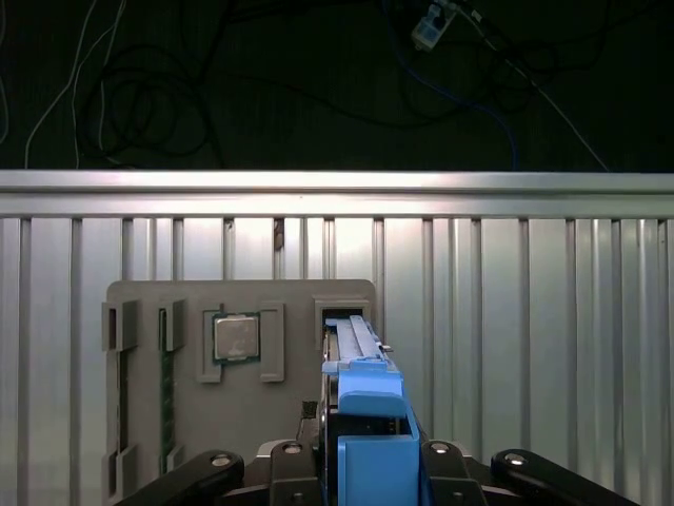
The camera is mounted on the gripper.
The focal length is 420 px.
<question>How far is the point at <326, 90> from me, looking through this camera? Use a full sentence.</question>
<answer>From where the picture was taken, the point at <326, 90> is about 46.7 in away.</answer>
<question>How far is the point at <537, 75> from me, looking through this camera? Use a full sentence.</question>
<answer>From where the picture was taken, the point at <537, 75> is about 47.6 in away.</answer>
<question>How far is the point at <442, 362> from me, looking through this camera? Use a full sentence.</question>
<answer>From where the picture was taken, the point at <442, 362> is about 13.3 in away.</answer>
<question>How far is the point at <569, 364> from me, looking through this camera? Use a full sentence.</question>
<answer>From where the picture was taken, the point at <569, 364> is about 13.5 in away.</answer>
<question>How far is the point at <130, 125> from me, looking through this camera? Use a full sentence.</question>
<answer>From where the picture was taken, the point at <130, 125> is about 46.0 in away.</answer>
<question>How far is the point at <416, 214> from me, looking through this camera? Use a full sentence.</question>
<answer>From where the picture was taken, the point at <416, 214> is about 13.3 in away.</answer>
